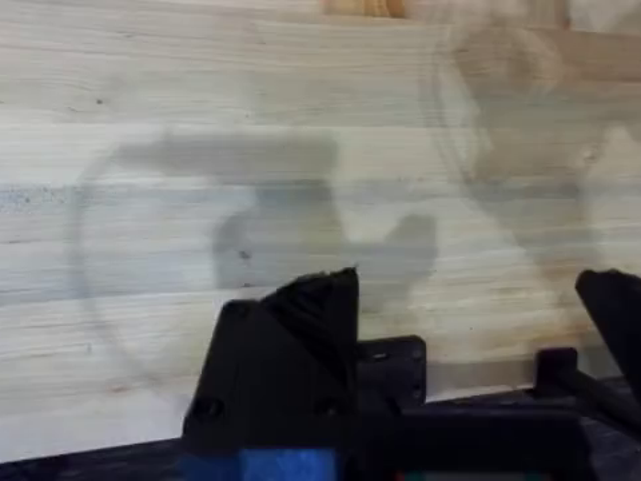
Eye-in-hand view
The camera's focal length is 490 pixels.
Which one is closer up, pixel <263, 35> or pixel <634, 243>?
pixel <263, 35>
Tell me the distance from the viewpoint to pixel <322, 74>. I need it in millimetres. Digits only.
415
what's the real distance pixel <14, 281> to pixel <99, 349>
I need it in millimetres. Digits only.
83
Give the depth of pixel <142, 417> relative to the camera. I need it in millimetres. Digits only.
430
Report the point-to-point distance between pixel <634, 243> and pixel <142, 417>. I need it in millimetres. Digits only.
515
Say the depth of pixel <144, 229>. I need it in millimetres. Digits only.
408
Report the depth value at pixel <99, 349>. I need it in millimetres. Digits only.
416
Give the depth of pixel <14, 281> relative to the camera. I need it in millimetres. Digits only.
397
